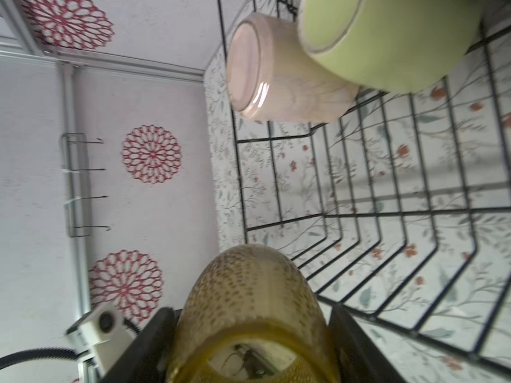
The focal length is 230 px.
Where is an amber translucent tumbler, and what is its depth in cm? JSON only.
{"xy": [240, 321], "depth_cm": 7.1}
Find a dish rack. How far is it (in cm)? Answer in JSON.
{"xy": [382, 212], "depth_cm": 26.0}
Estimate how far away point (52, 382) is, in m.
0.571
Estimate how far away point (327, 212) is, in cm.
33.2
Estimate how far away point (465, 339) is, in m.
0.204
